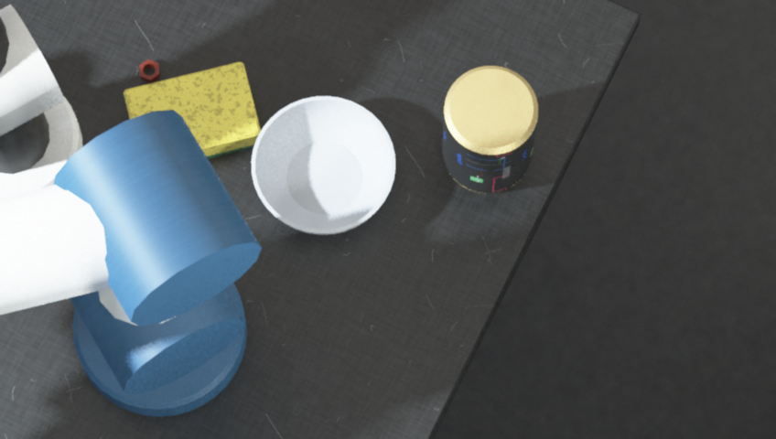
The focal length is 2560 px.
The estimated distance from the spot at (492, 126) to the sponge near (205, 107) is 0.25 m.
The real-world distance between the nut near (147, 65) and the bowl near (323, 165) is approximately 0.17 m.
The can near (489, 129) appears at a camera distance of 2.01 m.
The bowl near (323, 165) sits 2.11 m from the camera.
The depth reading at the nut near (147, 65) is 2.14 m.
